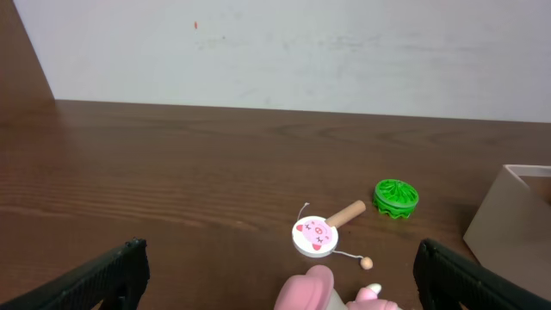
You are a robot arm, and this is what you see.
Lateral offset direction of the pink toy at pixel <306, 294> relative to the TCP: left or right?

Right.

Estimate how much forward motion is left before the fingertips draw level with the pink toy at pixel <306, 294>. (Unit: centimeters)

6.6 centimeters.

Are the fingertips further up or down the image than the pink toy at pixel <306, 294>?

Up.

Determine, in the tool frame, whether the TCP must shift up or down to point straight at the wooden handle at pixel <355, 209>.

Down.

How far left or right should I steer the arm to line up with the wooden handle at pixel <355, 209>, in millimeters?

Right by 92 millimeters.

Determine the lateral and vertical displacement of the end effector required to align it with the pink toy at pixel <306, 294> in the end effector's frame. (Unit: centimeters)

Right by 2.1 centimeters / down by 10.6 centimeters.

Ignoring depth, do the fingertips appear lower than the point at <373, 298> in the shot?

No.

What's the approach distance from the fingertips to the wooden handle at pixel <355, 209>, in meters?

0.202 meters.

